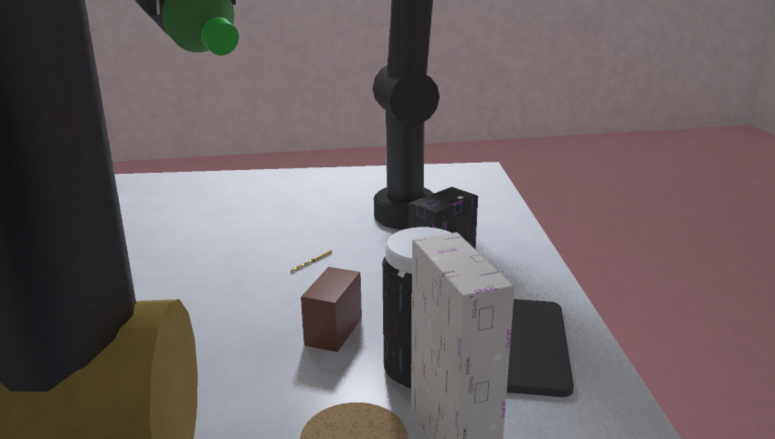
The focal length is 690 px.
### Which of the box at pixel (459, 339) and the block at pixel (331, 308) is the camera farther from?
The block

### Where along the depth axis is pixel (331, 283), counting from the camera in inches? Roughly is fine. Say it as you would aloud.
Twenty-seven inches

### Measure the straight-line distance from the bottle at pixel (198, 25) to the block at pixel (331, 308). I need it in inches. Roughly is fine. Say it as you would aloud.
Eleven inches

### So how far away from us is the bottle at pixel (198, 25) in this picture in inches? Roughly is fine. Say it as you would aloud.
Twenty-four inches

### Could you check if the phone at pixel (538, 350) is closer to the camera than 56 inches? Return a boolean.
True

